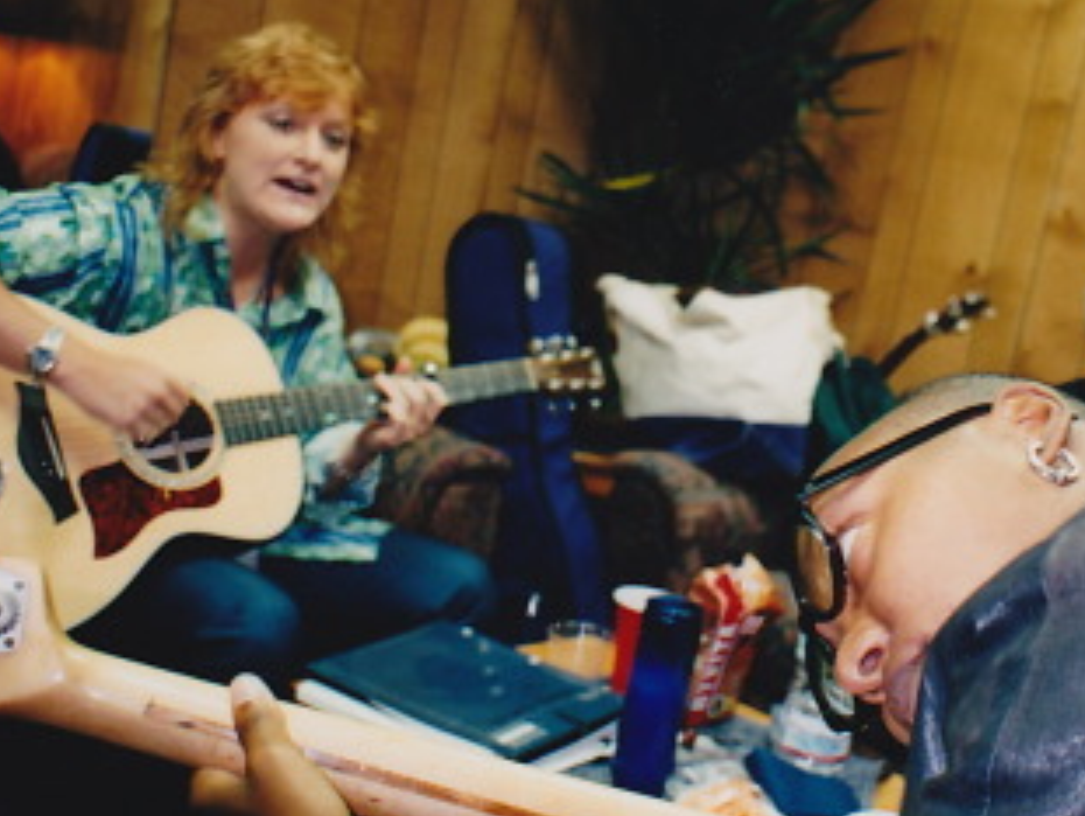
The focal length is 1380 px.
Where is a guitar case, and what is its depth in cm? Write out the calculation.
Position in the image: (526, 425)
Opposite edges: (495, 215), (554, 618)
Size in pixels = √((554 - 495)² + (618 - 215)²) = 407 px
Real size ≈ 71.5 cm
Depth = focal length × real size / size in pixels = 1380 × 71.5 / 407 = 242.4 cm
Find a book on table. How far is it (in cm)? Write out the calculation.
Position in the image: (470, 695)
Opposite edges: (309, 667), (614, 726)
Size in pixels = √((614 - 309)² + (726 - 667)²) = 311 px
Real size ≈ 32.1 cm
Depth = focal length × real size / size in pixels = 1380 × 32.1 / 311 = 142.4 cm
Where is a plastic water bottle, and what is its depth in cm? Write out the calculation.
Position in the image: (656, 695)
Opposite edges: (638, 793), (677, 597)
Size in pixels = √((677 - 638)² + (793 - 597)²) = 200 px
Real size ≈ 19.9 cm
Depth = focal length × real size / size in pixels = 1380 × 19.9 / 200 = 137.3 cm
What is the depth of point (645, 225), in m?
3.002
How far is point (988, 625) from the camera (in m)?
0.737
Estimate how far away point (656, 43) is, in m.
2.927
